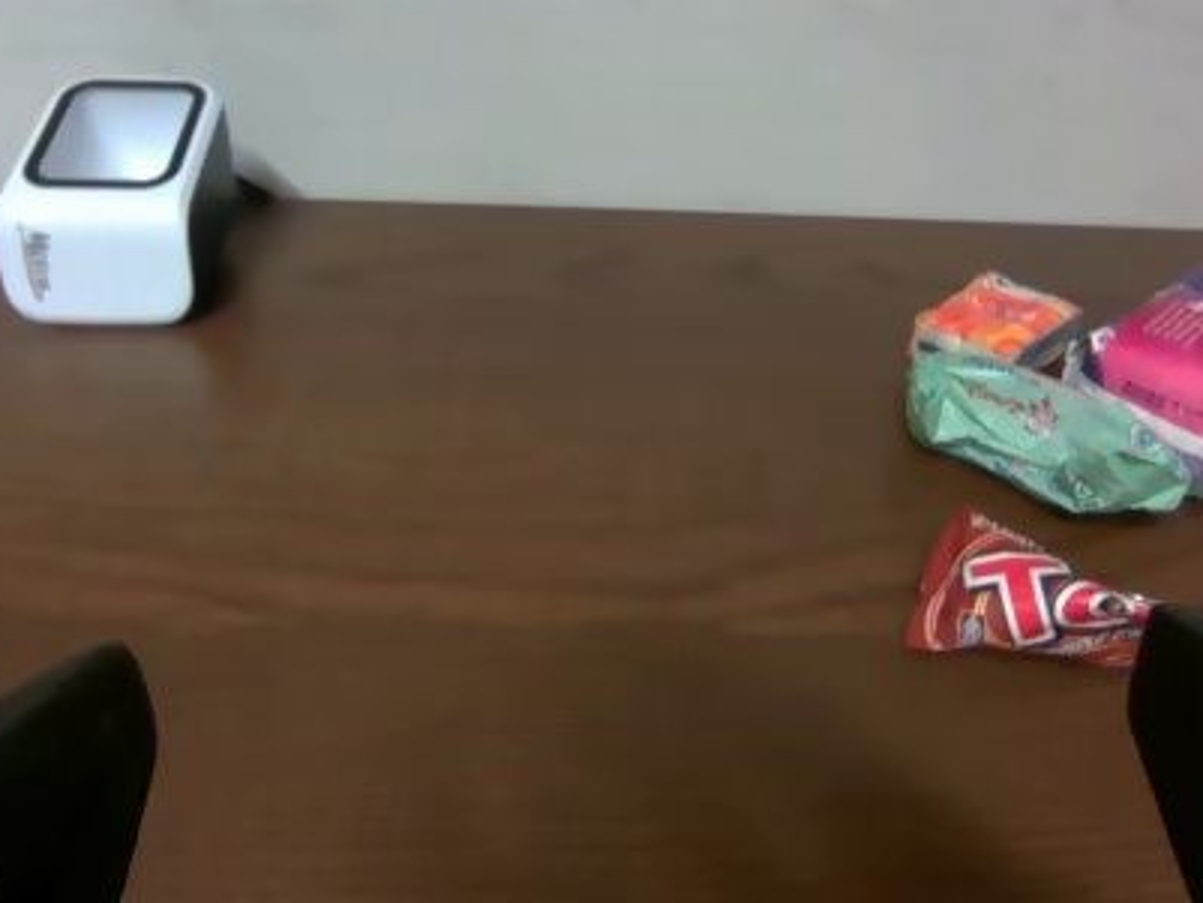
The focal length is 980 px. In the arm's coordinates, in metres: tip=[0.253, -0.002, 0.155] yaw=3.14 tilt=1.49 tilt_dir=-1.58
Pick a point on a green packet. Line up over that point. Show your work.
Green packet: pixel (1063, 442)
Going straight down, the gripper lands: below the image
Offset right in the image ~ 0.178 m
Offset up in the image ~ 0.249 m
Image right, in the arm's axes = (cos(yaw), sin(yaw)) = (cos(3.14), sin(3.14)) = (-1.000, 0.002)
Image up, in the arm's axes = (-sin(yaw), cos(yaw)) = (-0.002, -1.000)
Move = offset right * image right + offset up * image up = 0.178 * (-1.000, 0.002) + 0.249 * (-0.002, -1.000) = (-0.178, -0.249) m
Target = tip + move = (0.253, -0.002) + (-0.178, -0.249) = (0.075, -0.251) m
Distance to move = sqrt((-0.178)**2 + (-0.249)**2) = 0.306 m
Lined up to begin with (within 0.02 m)? 0.306 >= 0.02, so no
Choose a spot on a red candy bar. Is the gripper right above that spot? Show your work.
Red candy bar: pixel (1003, 598)
Going straight down, the gripper lands: below the image
Offset right in the image ~ 0.127 m
Offset up in the image ~ 0.166 m
Image right, in the arm's axes = (cos(yaw), sin(yaw)) = (cos(3.14), sin(3.14)) = (-1.000, 0.002)
Image up, in the arm's axes = (-sin(yaw), cos(yaw)) = (-0.002, -1.000)
Move = offset right * image right + offset up * image up = 0.127 * (-1.000, 0.002) + 0.166 * (-0.002, -1.000) = (-0.127, -0.166) m
Target = tip + move = (0.253, -0.002) + (-0.127, -0.166) = (0.126, -0.168) m
Distance to move = sqrt((-0.127)**2 + (-0.166)**2) = 0.209 m
Lined up (within 0.02 m)? 0.209 >= 0.02, so no
